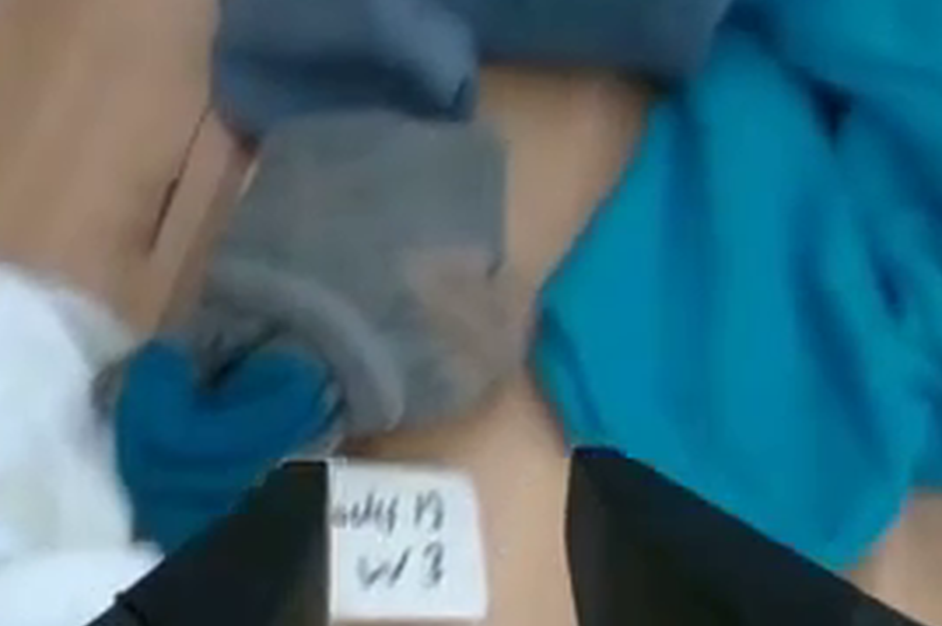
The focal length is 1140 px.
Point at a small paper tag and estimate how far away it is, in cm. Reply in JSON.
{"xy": [404, 543], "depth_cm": 26.6}
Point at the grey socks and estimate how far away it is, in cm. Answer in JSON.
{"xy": [383, 92], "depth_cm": 30.9}
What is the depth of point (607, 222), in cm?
30.6
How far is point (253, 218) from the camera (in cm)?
27.5
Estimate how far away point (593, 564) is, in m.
0.096
